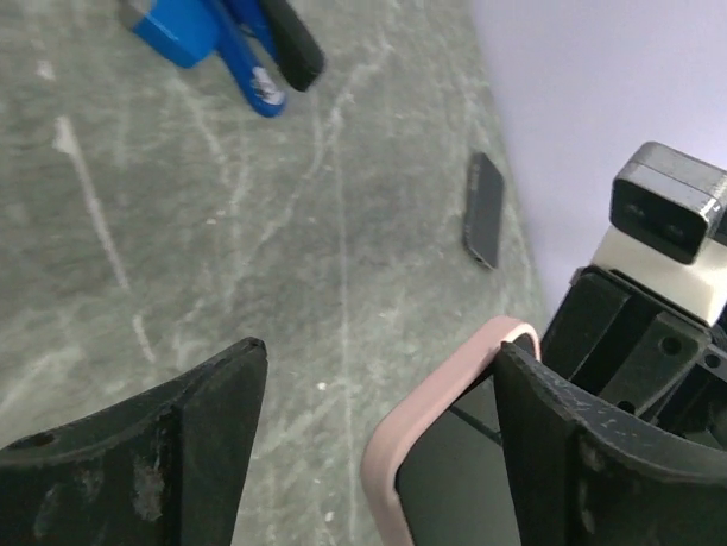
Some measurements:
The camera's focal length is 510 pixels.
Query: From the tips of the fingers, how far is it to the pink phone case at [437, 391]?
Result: 2.1 cm.
